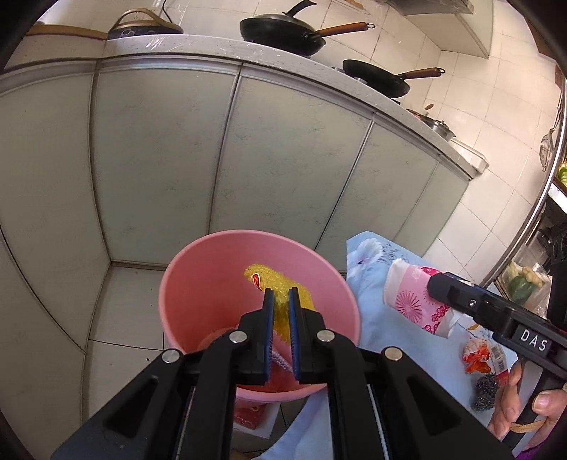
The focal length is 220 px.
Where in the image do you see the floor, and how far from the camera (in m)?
(117,311), 0.545 m

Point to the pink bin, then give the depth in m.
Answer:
[198, 268], 0.266 m

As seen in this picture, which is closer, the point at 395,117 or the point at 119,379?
the point at 119,379

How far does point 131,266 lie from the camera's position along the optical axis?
2.231 feet

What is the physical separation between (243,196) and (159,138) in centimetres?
29.5

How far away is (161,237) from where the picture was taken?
63.6 cm

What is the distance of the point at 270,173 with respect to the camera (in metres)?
0.591

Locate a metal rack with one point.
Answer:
(535, 208)

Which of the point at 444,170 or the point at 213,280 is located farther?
the point at 444,170

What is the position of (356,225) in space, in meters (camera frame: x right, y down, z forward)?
(0.286, -0.057, 0.806)

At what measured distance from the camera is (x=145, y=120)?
399 millimetres

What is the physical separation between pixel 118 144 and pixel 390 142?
0.805 metres

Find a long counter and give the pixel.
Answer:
(247, 53)

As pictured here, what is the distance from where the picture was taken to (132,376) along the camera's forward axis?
420 mm

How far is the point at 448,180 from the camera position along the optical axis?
765 mm

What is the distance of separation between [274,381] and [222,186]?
0.498 m

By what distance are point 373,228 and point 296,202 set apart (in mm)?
375

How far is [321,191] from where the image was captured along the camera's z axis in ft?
2.202

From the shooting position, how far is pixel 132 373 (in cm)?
42.8

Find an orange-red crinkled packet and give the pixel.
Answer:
(476, 357)

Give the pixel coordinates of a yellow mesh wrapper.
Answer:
(273, 283)

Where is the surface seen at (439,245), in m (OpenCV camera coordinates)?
(0.900, 0.032, 1.016)

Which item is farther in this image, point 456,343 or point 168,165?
point 168,165
